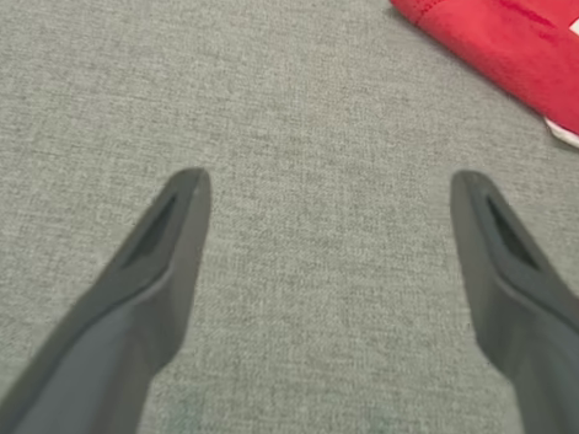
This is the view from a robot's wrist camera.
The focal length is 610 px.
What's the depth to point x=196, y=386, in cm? Point x=196, y=386 sits about 15.1 centimetres away.
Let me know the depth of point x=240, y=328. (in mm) Estimated at 160 millimetres.
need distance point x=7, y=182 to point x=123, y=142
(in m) About 0.035 metres apart.
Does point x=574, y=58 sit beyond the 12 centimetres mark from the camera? yes
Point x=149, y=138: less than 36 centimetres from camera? yes
